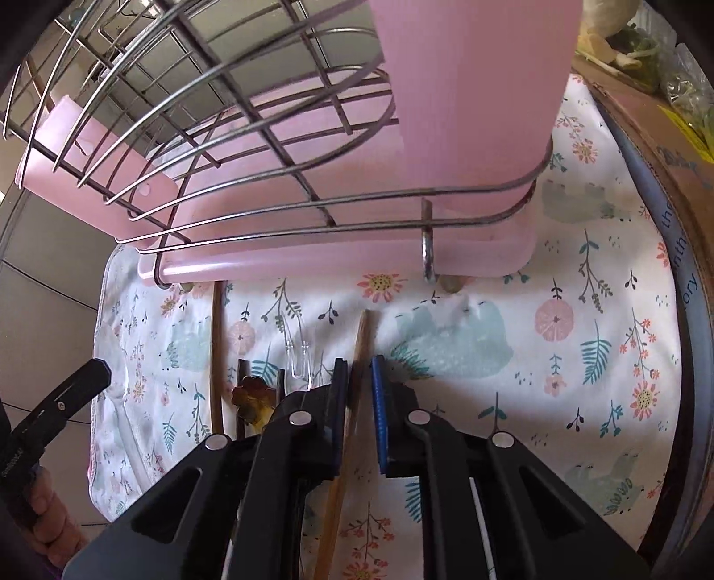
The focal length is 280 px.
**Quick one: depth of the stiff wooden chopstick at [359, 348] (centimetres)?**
Measured from the camera, the stiff wooden chopstick at [359, 348] is 12.9 centimetres away.

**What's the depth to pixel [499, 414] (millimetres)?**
Pixel [499, 414] appears at a camera distance of 103 millimetres.

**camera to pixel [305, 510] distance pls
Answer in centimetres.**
From the lens, pixel [305, 510] is about 11.1 centimetres away.

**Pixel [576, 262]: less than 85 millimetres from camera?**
no

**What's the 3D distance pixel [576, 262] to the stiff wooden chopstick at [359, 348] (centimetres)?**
The vector from pixel [576, 262] to the stiff wooden chopstick at [359, 348] has a length of 12.4 centimetres.

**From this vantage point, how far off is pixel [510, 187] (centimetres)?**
Relative to the camera, pixel [510, 187] sits at a depth of 7.3 centimetres.

